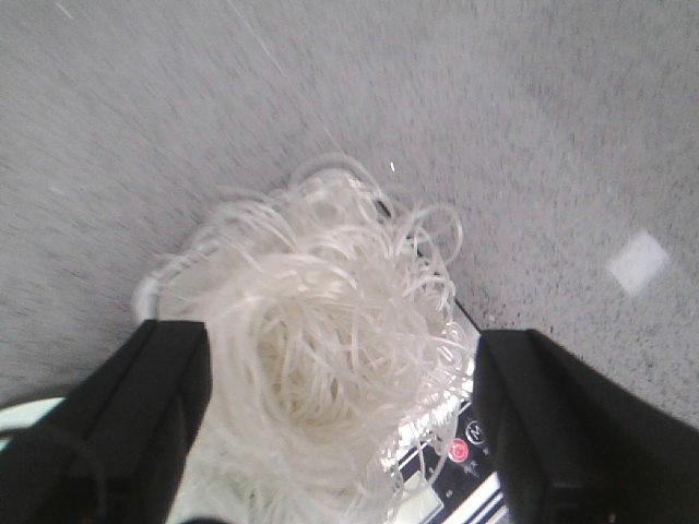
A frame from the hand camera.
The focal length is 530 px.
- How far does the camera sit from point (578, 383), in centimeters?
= 8.3
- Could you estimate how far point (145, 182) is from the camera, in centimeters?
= 32.3
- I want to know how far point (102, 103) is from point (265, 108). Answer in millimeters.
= 101
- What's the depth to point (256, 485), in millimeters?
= 247
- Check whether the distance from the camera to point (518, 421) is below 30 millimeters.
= No
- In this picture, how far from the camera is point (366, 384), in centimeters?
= 27.0
